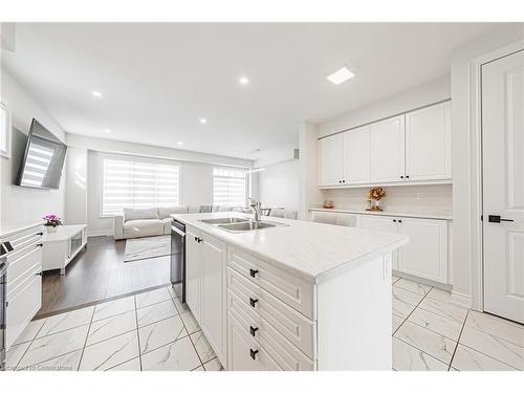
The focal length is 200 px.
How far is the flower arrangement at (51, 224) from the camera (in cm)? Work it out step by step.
Edges: (43, 223), (62, 223)
True span ≈ 30.1 cm
Apparent span = 62 - 43 = 19 px
Distance = focal length × true span / apparent span = 200 × 30.1 / 19 = 316.8 cm
